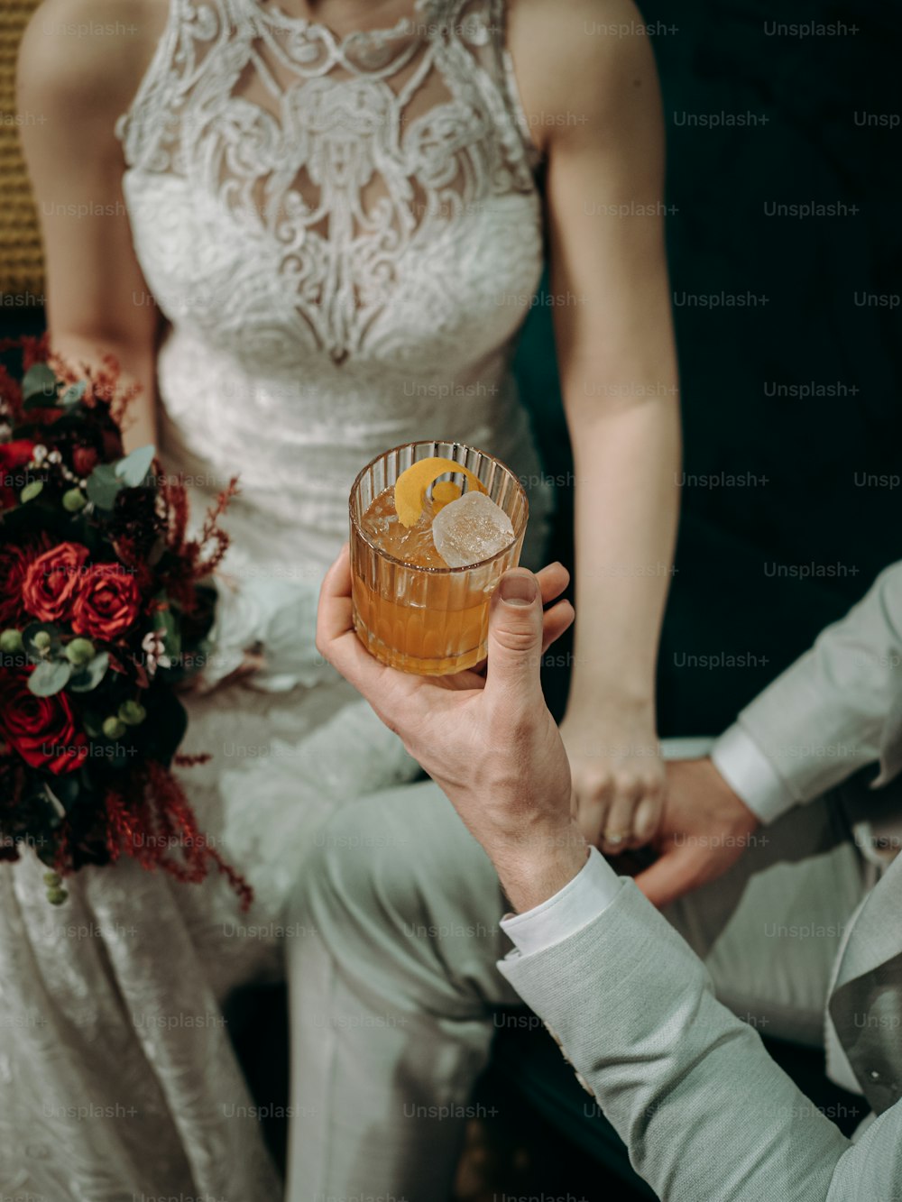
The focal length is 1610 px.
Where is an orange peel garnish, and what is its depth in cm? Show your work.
Position in the image: (422, 481)
Endpoints: (395, 501), (468, 469)
Span in pixels = √((468 - 395)² + (501 - 469)²) = 80 px
True span ≈ 3.8 cm
Distance from the camera = focal length · true span / span in pixels = 1610 · 3.8 / 80 = 76.5 cm
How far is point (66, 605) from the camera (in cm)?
82.6
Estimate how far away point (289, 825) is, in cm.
103.2
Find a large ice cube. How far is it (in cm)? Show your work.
Position in the image: (471, 530)
Endpoints: (435, 542), (508, 517)
Span in pixels = √((508 - 435)² + (542 - 517)²) = 77 px
True span ≈ 3.8 cm
Distance from the camera = focal length · true span / span in pixels = 1610 · 3.8 / 77 = 79.5 cm
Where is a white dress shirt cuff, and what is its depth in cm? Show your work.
Position in the image: (565, 908)
Endpoints: (514, 945), (613, 872)
Span in pixels = √((613 - 514)² + (945 - 872)²) = 123 px
True span ≈ 5.9 cm
Distance from the camera = focal length · true span / span in pixels = 1610 · 5.9 / 123 = 77.2 cm
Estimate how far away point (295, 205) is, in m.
0.986
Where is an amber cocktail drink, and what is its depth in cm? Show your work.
Position in the image: (432, 553)
Endpoints: (413, 671), (451, 443)
Span in pixels = √((451 - 413)² + (671 - 443)²) = 231 px
True span ≈ 11.4 cm
Distance from the camera = focal length · true span / span in pixels = 1610 · 11.4 / 231 = 79.5 cm
